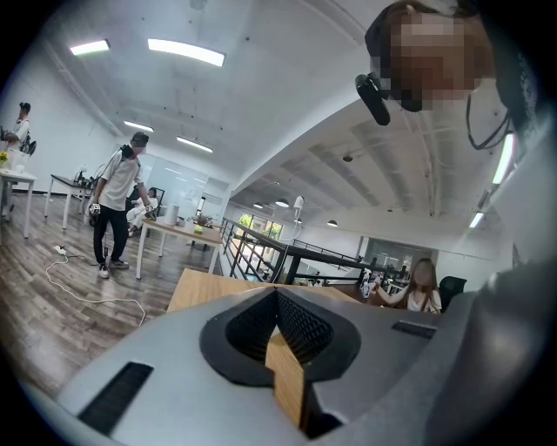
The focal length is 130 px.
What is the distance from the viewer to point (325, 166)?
3836 millimetres

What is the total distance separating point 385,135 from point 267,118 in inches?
104.58

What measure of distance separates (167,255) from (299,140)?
2.922 metres

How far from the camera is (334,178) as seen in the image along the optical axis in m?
4.270

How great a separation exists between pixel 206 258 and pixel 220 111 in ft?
12.505

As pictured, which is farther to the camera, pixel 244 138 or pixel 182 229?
pixel 244 138

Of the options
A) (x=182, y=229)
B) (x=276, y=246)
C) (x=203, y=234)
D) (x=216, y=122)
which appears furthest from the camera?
(x=216, y=122)

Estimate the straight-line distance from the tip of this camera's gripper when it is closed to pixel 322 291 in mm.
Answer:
993

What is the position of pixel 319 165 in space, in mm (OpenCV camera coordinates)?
(1412, -1866, 3880)

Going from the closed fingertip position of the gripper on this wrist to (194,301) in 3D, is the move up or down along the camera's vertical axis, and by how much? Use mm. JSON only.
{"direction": "down", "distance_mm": 230}

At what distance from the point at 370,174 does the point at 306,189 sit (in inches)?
110.32

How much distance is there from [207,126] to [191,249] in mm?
3817

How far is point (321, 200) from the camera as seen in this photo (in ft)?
20.553

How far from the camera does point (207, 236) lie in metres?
1.562

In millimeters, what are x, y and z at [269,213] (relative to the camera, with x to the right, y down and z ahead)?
(-301, -460, 6280)

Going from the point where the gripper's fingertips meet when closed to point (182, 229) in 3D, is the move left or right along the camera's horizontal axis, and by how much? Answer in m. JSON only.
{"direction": "left", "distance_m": 1.158}

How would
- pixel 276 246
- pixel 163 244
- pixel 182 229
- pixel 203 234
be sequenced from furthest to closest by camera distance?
pixel 163 244 → pixel 203 234 → pixel 182 229 → pixel 276 246

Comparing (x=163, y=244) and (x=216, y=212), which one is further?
(x=216, y=212)

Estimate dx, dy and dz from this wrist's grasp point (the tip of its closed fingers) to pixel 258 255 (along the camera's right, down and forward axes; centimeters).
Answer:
(-18.9, 29.8, 128.7)

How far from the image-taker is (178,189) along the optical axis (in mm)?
3943

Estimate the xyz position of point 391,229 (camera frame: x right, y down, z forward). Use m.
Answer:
(4.654, 0.247, 4.294)

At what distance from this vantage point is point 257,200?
20.952ft

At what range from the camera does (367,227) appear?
4.942m

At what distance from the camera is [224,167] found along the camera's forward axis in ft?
15.192

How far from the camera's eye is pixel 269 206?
629.3 cm

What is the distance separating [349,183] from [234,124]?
4077mm

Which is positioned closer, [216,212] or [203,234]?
[203,234]
